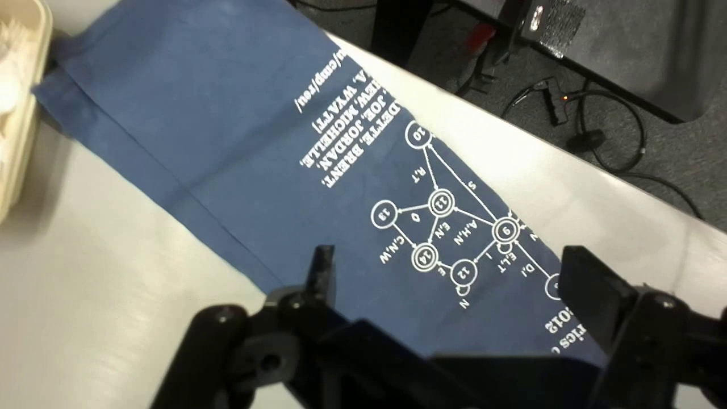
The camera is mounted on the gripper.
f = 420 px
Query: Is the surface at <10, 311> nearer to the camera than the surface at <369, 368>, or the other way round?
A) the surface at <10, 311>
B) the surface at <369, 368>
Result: B)
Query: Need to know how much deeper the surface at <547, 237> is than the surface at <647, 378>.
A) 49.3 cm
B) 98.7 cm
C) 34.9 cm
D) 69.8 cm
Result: C)
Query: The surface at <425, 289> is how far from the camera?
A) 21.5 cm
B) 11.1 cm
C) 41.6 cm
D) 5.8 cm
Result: C)
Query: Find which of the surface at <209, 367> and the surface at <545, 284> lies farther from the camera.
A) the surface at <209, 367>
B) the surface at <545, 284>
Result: B)
